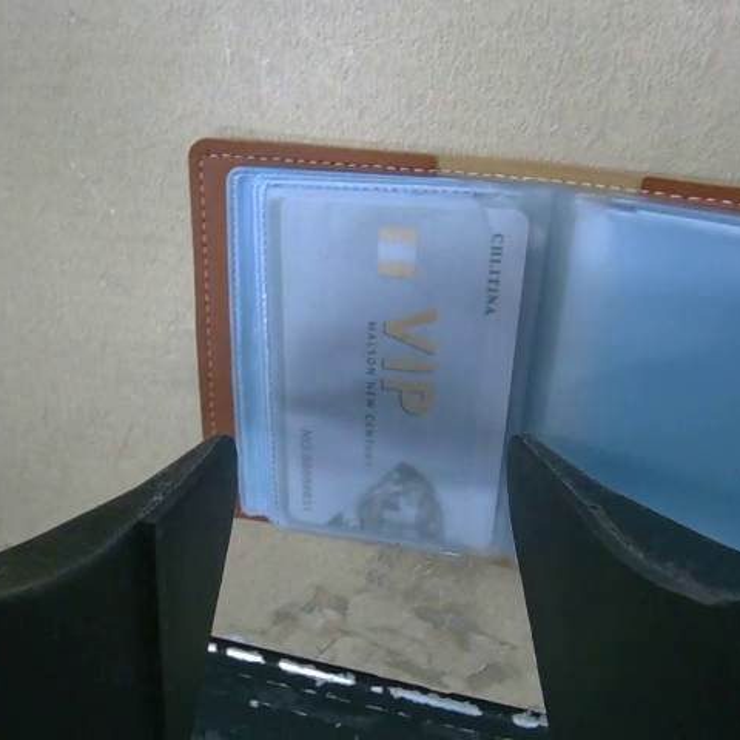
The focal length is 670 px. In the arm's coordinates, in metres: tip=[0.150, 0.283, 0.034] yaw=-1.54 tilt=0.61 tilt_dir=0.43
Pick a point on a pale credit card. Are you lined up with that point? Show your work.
Pale credit card: at (395, 316)
Going straight down, the gripper lands at: (389, 421)
Offset right in the image ≈ 0.002 m
Offset up in the image ≈ 0.027 m
Image right, in the arm's axes = (cos(yaw), sin(yaw)) = (cos(-1.54), sin(-1.54)) = (0.031, -1.000)
Image up, in the arm's axes = (-sin(yaw), cos(yaw)) = (1.000, 0.031)
Move = offset right · image right + offset up · image up = 0.002 · (0.031, -1.000) + 0.027 · (1.000, 0.031) = (0.027, -0.001) m
Target = tip + move = (0.150, 0.283) + (0.027, -0.001) = (0.177, 0.282) m
Distance to move = √(0.027² + (-0.001)²) = 0.027 m
Lined up (within 0.02 m)? 0.027 ≥ 0.02, so no
